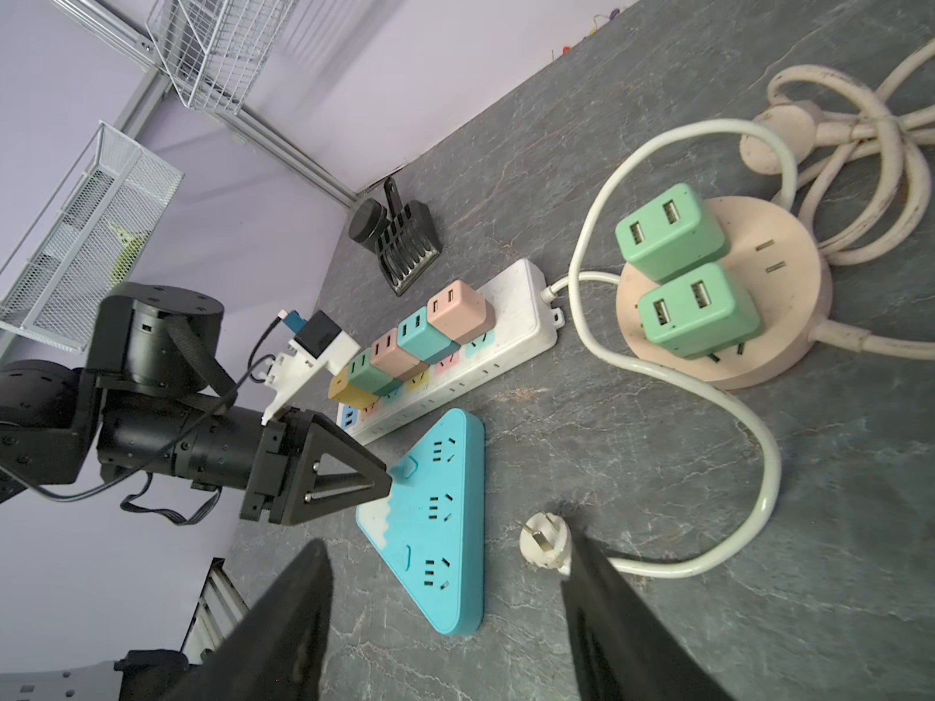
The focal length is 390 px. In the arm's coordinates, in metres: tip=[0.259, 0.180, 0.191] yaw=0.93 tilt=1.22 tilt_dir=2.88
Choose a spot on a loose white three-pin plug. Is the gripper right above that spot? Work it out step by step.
Loose white three-pin plug: pixel (545, 541)
Spot straight below the gripper: (696, 602)
Error right in the image ≈ -0.064 m
Error up in the image ≈ 0.029 m
Image right, in the arm's axes = (cos(yaw), sin(yaw)) = (cos(0.93), sin(0.93)) = (0.598, 0.802)
Image up, in the arm's axes = (-sin(yaw), cos(yaw)) = (-0.802, 0.598)
Move = error right × image right + error up × image up = -0.064 × (0.598, 0.802) + 0.029 × (-0.802, 0.598) = (-0.062, -0.034) m
Goal = tip + move = (0.259, 0.180) + (-0.062, -0.034) = (0.197, 0.146) m
Distance to move = √((-0.062)² + (-0.034)²) = 0.071 m
Lined up (within 0.02 m)? 0.071 ≥ 0.02, so no
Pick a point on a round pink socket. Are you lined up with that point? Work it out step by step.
Round pink socket: pixel (779, 254)
Spot straight below the gripper: (696, 602)
Error right in the image ≈ 0.095 m
Error up in the image ≈ 0.136 m
Image right, in the arm's axes = (cos(yaw), sin(yaw)) = (cos(0.93), sin(0.93)) = (0.598, 0.802)
Image up, in the arm's axes = (-sin(yaw), cos(yaw)) = (-0.802, 0.598)
Move = error right × image right + error up × image up = 0.095 × (0.598, 0.802) + 0.136 × (-0.802, 0.598) = (-0.052, 0.158) m
Goal = tip + move = (0.259, 0.180) + (-0.052, 0.158) = (0.207, 0.338) m
Distance to move = √((-0.052)² + 0.158²) = 0.166 m
Lined up (within 0.02 m)? 0.166 ≥ 0.02, so no
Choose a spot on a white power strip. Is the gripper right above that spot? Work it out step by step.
White power strip: pixel (520, 304)
Spot straight below the gripper: (696, 602)
Error right in the image ≈ -0.061 m
Error up in the image ≈ 0.197 m
Image right, in the arm's axes = (cos(yaw), sin(yaw)) = (cos(0.93), sin(0.93)) = (0.598, 0.802)
Image up, in the arm's axes = (-sin(yaw), cos(yaw)) = (-0.802, 0.598)
Move = error right × image right + error up × image up = -0.061 × (0.598, 0.802) + 0.197 × (-0.802, 0.598) = (-0.194, 0.069) m
Goal = tip + move = (0.259, 0.180) + (-0.194, 0.069) = (0.065, 0.249) m
Distance to move = √((-0.194)² + 0.069²) = 0.206 m
Lined up (within 0.02 m)? 0.206 ≥ 0.02, so no
